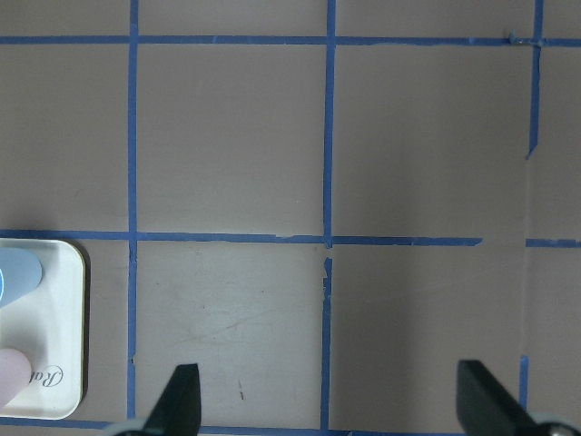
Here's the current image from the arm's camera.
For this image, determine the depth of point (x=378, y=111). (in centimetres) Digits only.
50.4
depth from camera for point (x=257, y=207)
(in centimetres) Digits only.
51.3
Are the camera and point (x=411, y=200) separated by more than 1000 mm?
no
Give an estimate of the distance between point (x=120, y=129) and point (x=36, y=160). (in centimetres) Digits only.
11.2
